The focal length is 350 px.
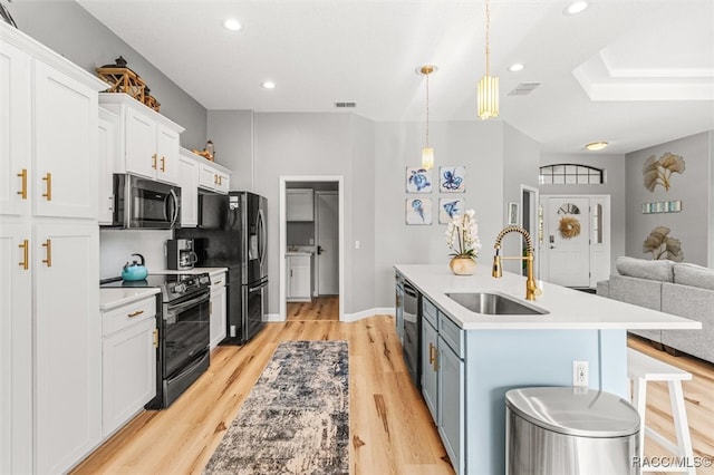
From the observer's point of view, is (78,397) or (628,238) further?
(628,238)

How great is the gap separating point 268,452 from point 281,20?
3137 millimetres

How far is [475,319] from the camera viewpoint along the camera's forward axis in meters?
1.59

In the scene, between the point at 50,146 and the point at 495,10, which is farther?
the point at 495,10

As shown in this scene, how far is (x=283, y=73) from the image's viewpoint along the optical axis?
3.77 meters

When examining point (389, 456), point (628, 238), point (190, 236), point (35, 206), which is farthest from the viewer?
point (628, 238)

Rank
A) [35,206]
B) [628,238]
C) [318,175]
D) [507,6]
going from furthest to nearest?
[628,238], [318,175], [507,6], [35,206]

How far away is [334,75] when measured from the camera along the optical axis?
151 inches

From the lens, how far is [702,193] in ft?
19.9

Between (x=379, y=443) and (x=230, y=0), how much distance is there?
3.26 m

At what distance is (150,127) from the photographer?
9.00 feet

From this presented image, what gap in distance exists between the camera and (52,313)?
1.70 meters

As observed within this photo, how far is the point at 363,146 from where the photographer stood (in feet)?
17.1

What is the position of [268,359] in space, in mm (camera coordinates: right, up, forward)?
(-909, -1252, 3547)

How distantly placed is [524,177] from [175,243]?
17.9 feet

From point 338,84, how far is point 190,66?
5.21 ft

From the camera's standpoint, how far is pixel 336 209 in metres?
7.09

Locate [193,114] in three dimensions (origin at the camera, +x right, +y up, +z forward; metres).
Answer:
(-2.12, 1.60, 4.50)

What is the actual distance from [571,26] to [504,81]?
110 centimetres

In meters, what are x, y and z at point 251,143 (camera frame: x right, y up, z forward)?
(-1.49, 1.34, 4.91)

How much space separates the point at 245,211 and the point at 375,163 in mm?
2238

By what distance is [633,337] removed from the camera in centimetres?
409

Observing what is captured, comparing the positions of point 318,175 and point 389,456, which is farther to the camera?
point 318,175
